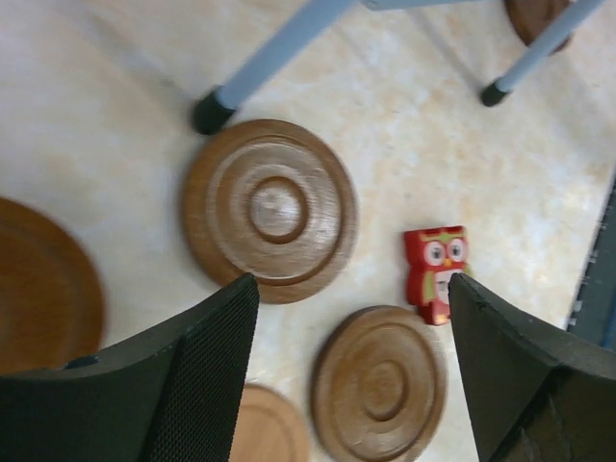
Estimate the camera's range to the cut-off coaster at (6, 279).
[A] 368 mm [B] 191 mm
B
Depth to the pale blue tripod leg at (276, 53), please.
[A] 191 mm [B] 531 mm [C] 319 mm
A
camera to point (257, 73) distance pls
[A] 99 mm [B] 49 mm [C] 202 mm [D] 410 mm
C
What distance separates point (173, 83) from the camera?
[A] 238 mm [B] 369 mm [C] 574 mm
A
